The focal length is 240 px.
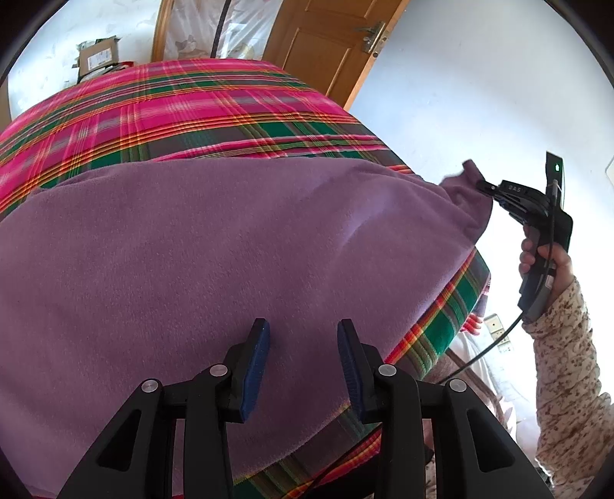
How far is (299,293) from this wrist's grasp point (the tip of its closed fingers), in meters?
0.019

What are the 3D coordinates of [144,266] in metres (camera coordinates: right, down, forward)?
(-0.091, 0.001, 0.110)

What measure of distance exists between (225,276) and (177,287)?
2.8cm

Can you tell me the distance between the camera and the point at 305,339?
124 millimetres

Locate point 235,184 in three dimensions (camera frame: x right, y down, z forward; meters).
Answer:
(-0.051, -0.057, 0.158)

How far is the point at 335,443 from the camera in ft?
0.347

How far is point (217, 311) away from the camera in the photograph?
0.379 ft

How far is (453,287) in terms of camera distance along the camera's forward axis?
20.8cm

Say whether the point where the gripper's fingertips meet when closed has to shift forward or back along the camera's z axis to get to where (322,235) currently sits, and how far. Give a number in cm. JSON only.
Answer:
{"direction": "forward", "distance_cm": 3.2}

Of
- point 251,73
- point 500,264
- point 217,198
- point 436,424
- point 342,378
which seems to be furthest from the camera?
point 500,264

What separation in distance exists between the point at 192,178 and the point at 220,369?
0.435 ft

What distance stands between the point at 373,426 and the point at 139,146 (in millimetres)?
306

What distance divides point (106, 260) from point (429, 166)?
1.175 meters

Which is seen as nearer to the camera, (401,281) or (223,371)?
(223,371)

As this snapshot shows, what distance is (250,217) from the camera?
15.0 cm

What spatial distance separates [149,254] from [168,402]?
0.086 m

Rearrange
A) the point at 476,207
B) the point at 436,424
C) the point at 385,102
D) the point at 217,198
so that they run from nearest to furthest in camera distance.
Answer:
the point at 436,424 < the point at 217,198 < the point at 476,207 < the point at 385,102

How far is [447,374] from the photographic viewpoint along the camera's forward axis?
0.376m

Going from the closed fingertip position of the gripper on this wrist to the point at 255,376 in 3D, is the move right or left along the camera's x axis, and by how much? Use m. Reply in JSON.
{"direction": "left", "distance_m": 0.020}

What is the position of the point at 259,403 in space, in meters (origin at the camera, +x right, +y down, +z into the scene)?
(-0.022, 0.068, 0.100)

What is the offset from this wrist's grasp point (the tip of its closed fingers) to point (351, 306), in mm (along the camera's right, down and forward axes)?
(29, -8, 13)

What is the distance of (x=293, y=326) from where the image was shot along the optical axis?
125mm

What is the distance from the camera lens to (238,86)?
1.005ft

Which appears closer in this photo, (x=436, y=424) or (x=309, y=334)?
(x=436, y=424)

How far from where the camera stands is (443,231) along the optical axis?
227 mm

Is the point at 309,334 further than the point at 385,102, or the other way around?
the point at 385,102

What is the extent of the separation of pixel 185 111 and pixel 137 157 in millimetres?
111
